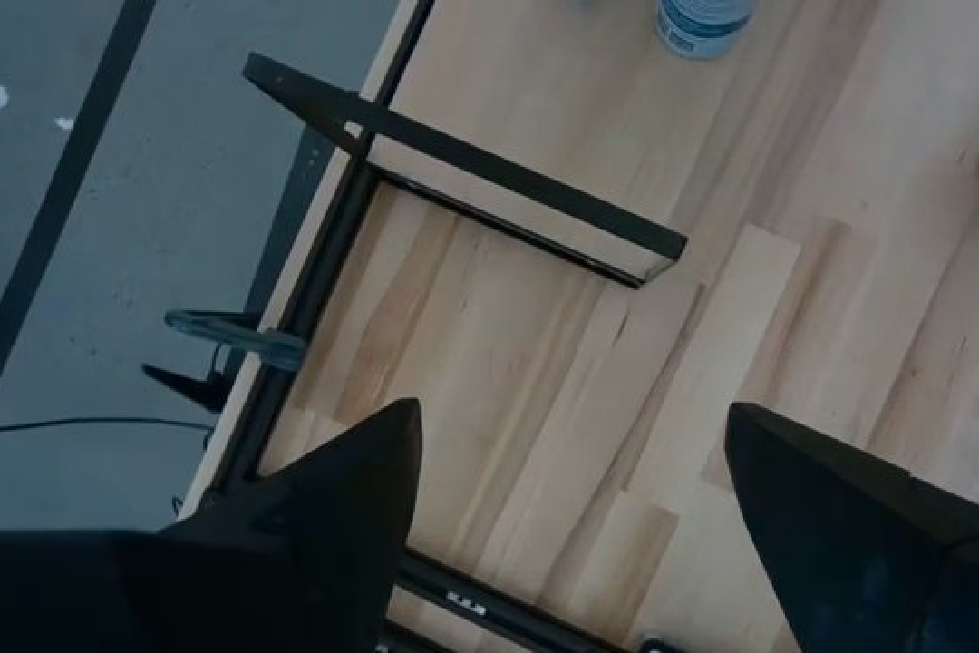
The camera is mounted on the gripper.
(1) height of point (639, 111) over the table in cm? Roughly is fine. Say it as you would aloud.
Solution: Four centimetres.
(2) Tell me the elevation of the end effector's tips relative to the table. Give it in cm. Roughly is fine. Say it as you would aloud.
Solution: Thirty centimetres.
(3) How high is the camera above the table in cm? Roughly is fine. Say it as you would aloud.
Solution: Forty-one centimetres.
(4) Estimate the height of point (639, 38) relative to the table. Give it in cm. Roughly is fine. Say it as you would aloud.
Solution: Four centimetres.
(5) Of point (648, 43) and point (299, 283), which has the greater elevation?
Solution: Point (648, 43).
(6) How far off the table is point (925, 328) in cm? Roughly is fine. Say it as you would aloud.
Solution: Zero centimetres.
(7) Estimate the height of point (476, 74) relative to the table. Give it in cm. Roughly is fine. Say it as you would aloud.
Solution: Four centimetres.
